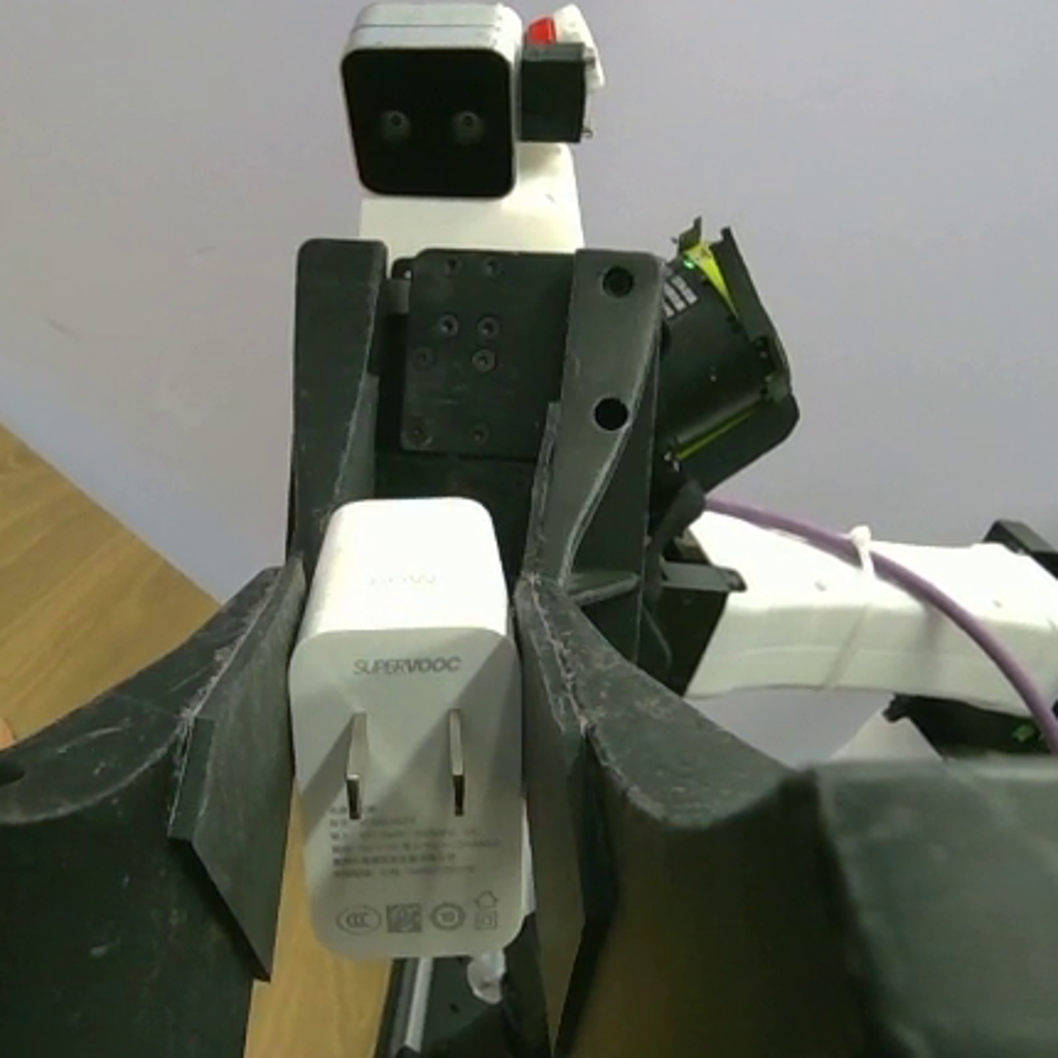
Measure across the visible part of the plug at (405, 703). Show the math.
Physical size ≈ 7.0 cm
Opposite edges: (397, 501), (416, 956)
Size in the image = √((416 − 397)² + (956 − 501)²) = 455 px
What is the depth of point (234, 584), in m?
0.806
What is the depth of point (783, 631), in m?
0.359
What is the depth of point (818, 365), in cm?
71.2
